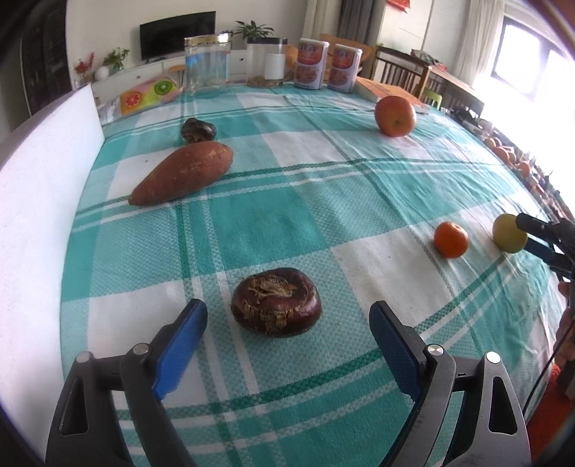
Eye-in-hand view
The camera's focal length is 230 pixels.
Q1. Point to the sweet potato.
A1. (182, 172)

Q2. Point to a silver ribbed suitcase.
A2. I can't find the silver ribbed suitcase in this picture.

